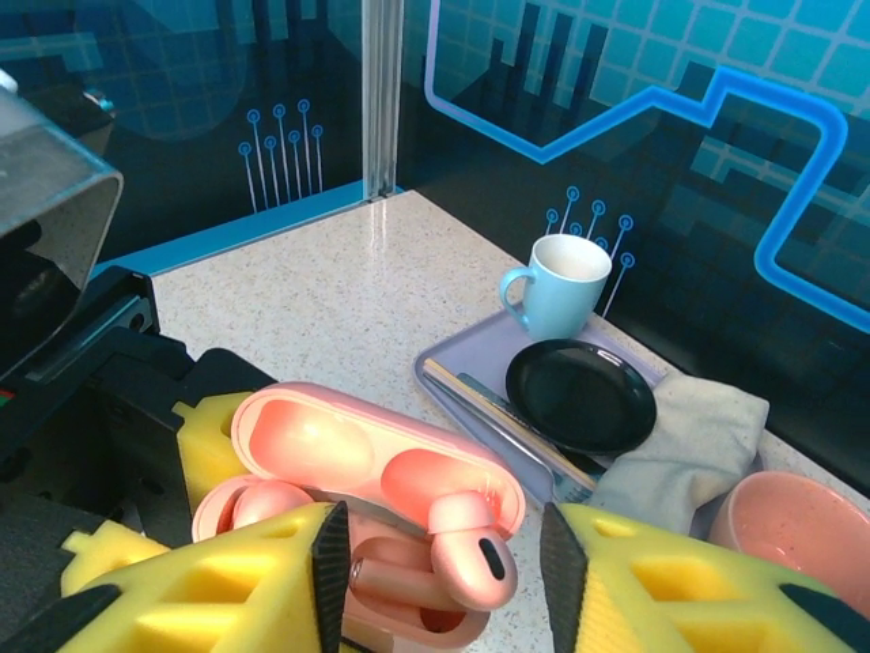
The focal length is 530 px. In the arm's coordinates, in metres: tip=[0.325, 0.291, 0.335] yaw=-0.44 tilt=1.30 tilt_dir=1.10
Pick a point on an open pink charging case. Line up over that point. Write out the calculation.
Open pink charging case: at (367, 461)
Spot straight below the gripper: (442, 539)
Offset right in the image ≈ -0.014 m
Offset up in the image ≈ 0.014 m
Image right, in the arm's axes = (cos(yaw), sin(yaw)) = (cos(-0.44), sin(-0.44)) = (0.905, -0.426)
Image up, in the arm's axes = (-sin(yaw), cos(yaw)) = (0.426, 0.905)
Move = offset right · image right + offset up · image up = -0.014 · (0.905, -0.426) + 0.014 · (0.426, 0.905) = (-0.007, 0.019) m
Goal = tip + move = (0.325, 0.291) + (-0.007, 0.019) = (0.318, 0.310) m
Length of the move = √((-0.007)² + 0.019²) = 0.02025 m
Lined up to begin with (within 0.02 m)? 0.02025 ≥ 0.02, so no
